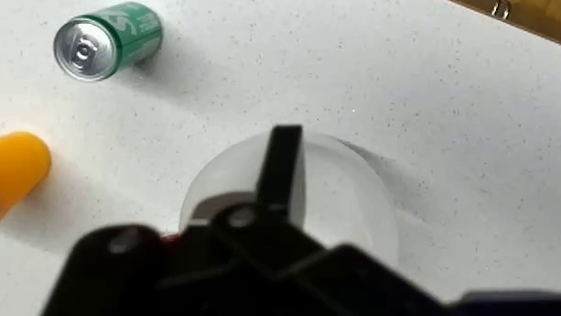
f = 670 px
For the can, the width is 5.2 cm.
